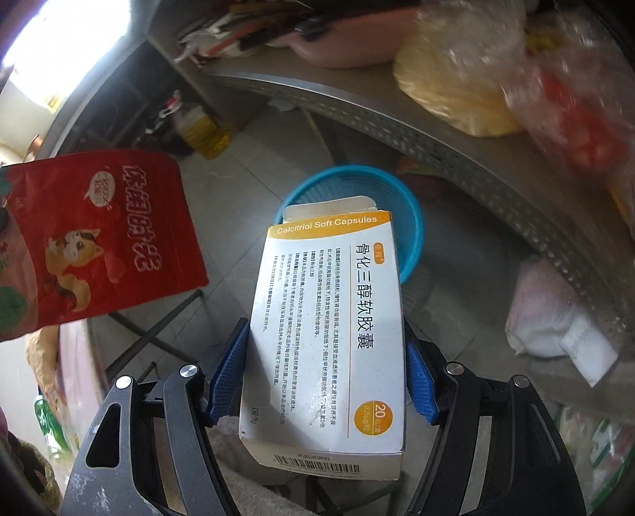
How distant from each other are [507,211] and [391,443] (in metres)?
0.197

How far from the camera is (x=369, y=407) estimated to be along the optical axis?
0.081 meters

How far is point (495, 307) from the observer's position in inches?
17.67

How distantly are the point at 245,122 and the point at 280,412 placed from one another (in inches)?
41.57

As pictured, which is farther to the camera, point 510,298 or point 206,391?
point 510,298

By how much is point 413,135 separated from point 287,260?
0.601 feet

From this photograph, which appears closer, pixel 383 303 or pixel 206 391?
pixel 206 391

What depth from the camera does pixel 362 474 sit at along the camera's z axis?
0.077 m

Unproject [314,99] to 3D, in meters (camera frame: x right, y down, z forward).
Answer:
(-0.013, -0.227, 0.280)

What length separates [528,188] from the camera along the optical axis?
0.483 ft

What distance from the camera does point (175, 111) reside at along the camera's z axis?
662mm

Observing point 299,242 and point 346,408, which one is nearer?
point 346,408

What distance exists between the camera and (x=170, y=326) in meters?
0.718

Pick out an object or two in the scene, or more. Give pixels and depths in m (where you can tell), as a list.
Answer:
- bin (413, 222)
- white box (330, 329): 0.103 m

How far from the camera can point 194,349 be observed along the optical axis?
2.154 feet

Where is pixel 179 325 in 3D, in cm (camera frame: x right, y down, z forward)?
(-48.2, 19.5, 70.3)

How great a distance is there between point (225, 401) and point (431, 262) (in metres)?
0.534

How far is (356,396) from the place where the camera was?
0.277ft
